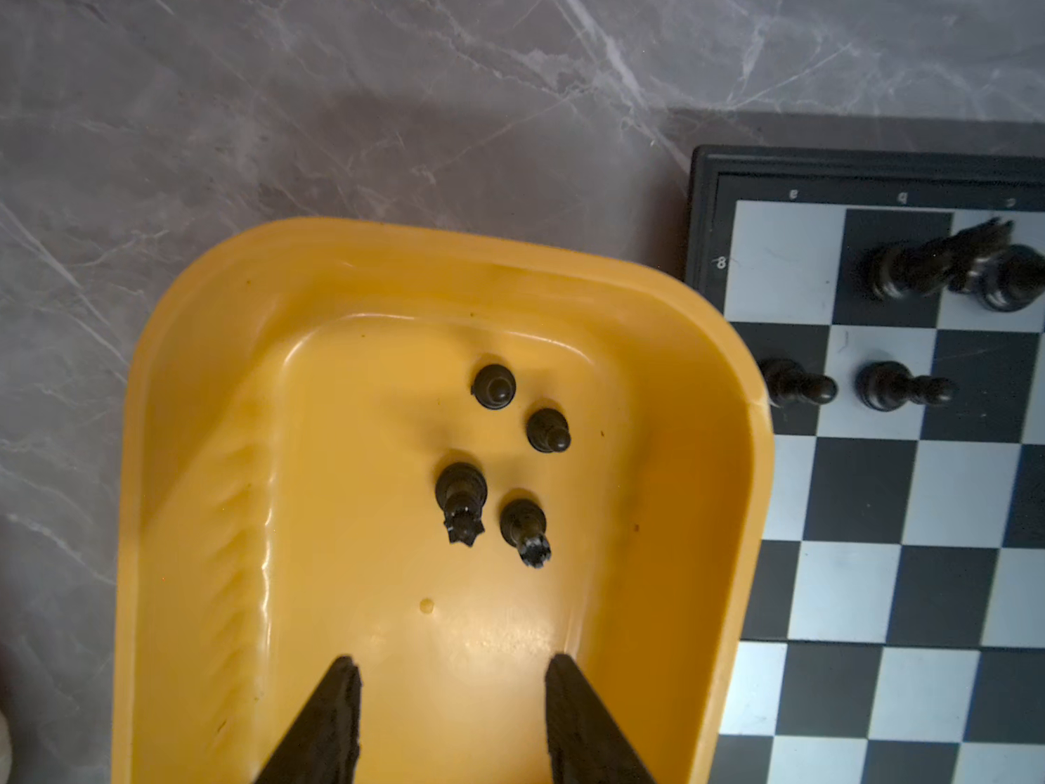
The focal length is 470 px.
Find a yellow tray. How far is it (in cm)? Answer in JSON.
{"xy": [322, 335], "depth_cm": 17.4}
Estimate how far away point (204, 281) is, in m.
0.113
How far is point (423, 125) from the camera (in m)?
0.169
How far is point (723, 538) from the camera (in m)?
0.127
